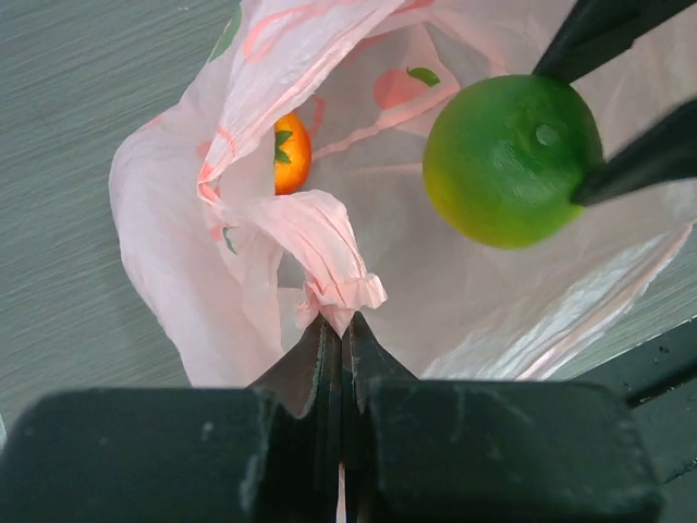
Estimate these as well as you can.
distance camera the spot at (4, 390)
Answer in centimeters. around 35.8 cm
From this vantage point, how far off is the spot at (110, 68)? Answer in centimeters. around 41.1 cm
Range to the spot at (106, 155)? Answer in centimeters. around 39.4 cm
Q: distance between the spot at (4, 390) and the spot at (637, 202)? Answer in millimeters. around 571 mm
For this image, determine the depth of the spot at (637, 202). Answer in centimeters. around 37.6 cm
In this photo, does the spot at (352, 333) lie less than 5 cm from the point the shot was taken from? no
